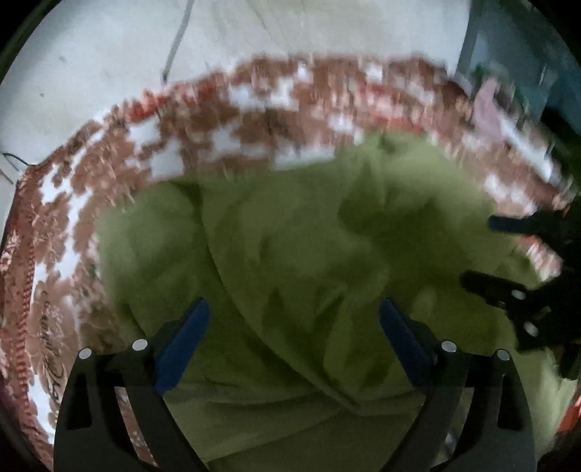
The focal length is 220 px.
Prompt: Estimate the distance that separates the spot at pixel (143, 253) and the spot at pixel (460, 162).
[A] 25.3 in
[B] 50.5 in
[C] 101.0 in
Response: [A]

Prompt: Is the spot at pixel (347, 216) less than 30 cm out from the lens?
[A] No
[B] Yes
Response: [B]

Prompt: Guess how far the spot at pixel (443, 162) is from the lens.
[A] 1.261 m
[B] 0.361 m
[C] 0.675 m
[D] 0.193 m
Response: [B]

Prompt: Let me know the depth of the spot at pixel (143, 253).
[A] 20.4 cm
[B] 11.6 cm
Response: [A]

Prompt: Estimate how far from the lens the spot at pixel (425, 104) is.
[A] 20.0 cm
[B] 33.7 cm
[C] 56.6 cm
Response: [C]

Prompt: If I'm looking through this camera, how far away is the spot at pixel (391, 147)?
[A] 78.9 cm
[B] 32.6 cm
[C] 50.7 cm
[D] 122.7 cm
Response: [B]

